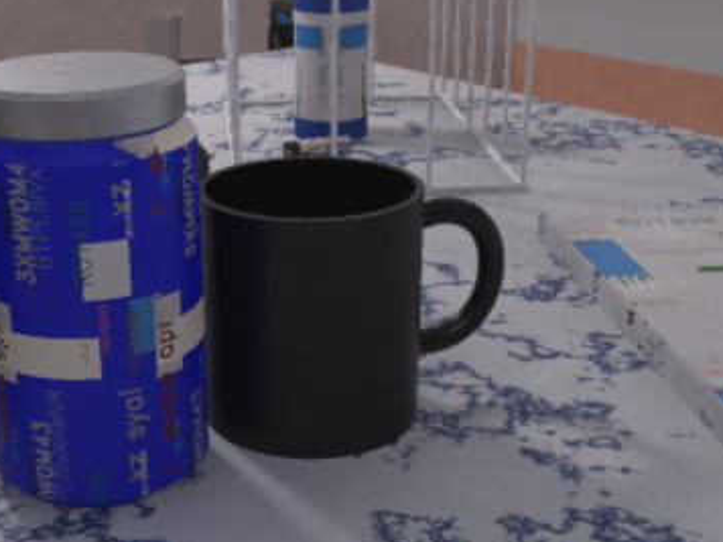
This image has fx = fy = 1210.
Prompt: Distance of the surface at x=279, y=19 from the lens (cm)? Leave out the unit.
Response: 190.6

Prompt: Is the camera closer to the surface at x=295, y=126 than to the jar at x=88, y=273?
Response: No

Prompt: How far is the mug at x=325, y=301 from me, looking through this camera (cm)? Leave out the unit.
Response: 39.6

Prompt: Give me the range from the camera to the surface at x=88, y=342. Measure in cm. Leave out the unit.
Response: 35.5

Prompt: Work out how far the surface at x=124, y=118 is from the camera's viewpoint. Measure in cm. Leave out the unit.
Response: 34.0

